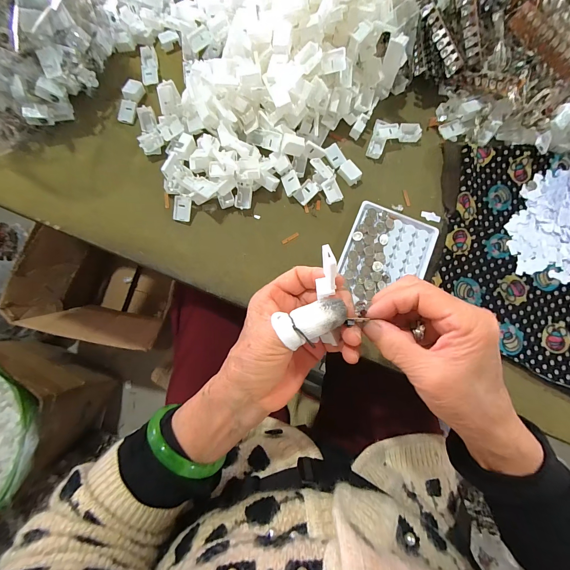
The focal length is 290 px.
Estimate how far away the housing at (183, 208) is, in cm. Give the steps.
Endpoints: (183, 194), (181, 222)
Actual size ~ 3.2 cm
Apparent size = sqrt((183 - 181)**2 + (222 - 194)**2) = 28 px
Depth = focal length * actual size / apparent size = 290 * 3.2 / 28 = 33.1 cm
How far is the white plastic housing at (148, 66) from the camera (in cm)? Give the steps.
Endpoints: (148, 45), (150, 85)
Actual size ~ 5.2 cm
Apparent size = sqrt((150 - 148)**2 + (85 - 45)**2) = 40 px
Depth = focal length * actual size / apparent size = 290 * 5.2 / 40 = 37.7 cm
